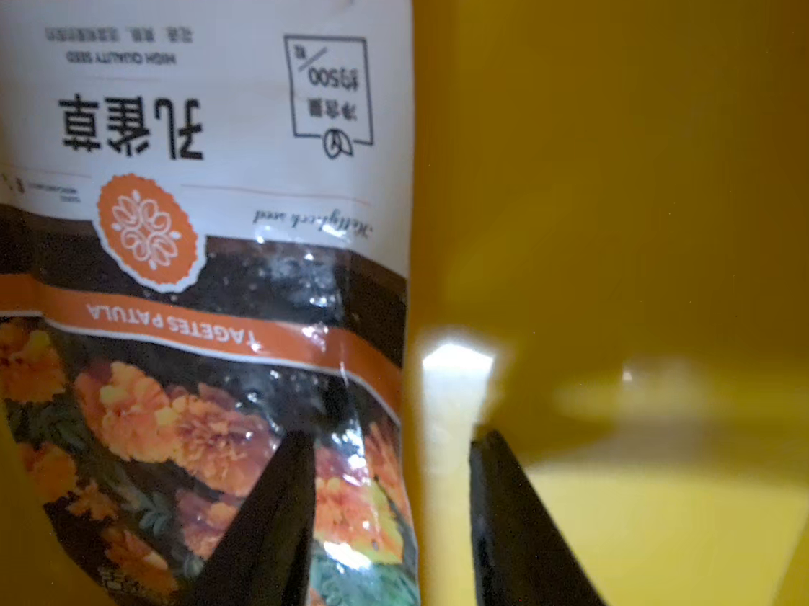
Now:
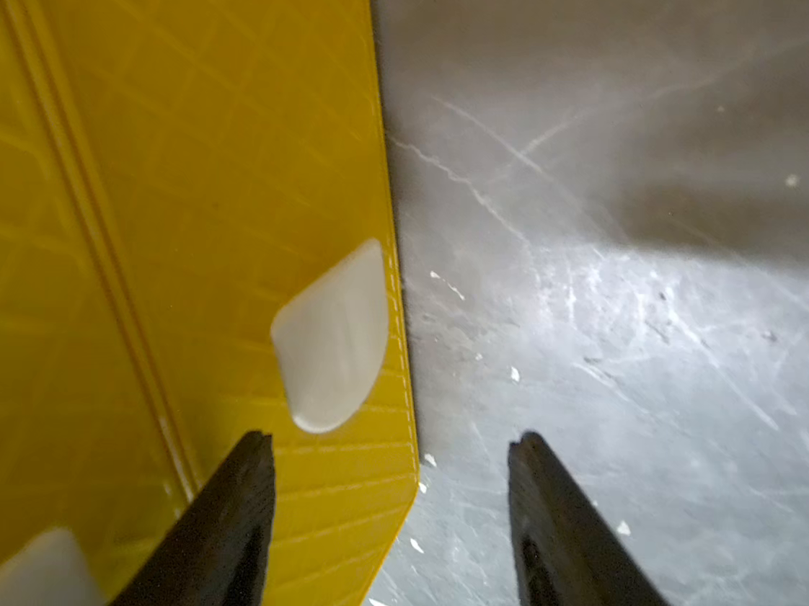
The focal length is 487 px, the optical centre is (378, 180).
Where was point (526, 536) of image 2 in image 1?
on the gripper
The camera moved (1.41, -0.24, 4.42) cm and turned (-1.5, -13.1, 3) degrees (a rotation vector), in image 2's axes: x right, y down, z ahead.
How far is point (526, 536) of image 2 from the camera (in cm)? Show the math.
Match in image 1: it moves with the camera, so can't triangulate
Estimated depth ≈ 7.9 cm
